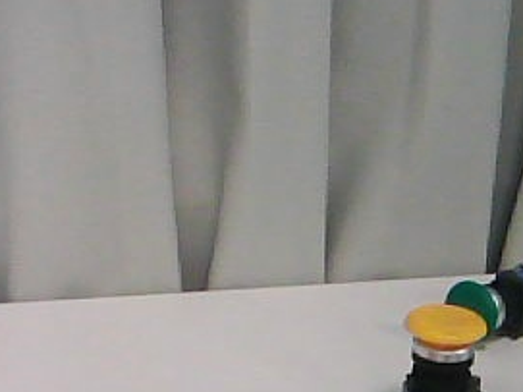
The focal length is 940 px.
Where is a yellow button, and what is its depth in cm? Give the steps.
Location: (442, 327)
Edges: (406, 326), (487, 326)
Size in the image = 487 - 406 = 81 px
True size ≈ 3.8 cm
Depth = focal length * true size / size in the image = 940 * 3.8 / 81 = 44.1 cm
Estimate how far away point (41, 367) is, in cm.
57.7
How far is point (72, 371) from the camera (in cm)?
57.4
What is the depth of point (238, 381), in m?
0.555
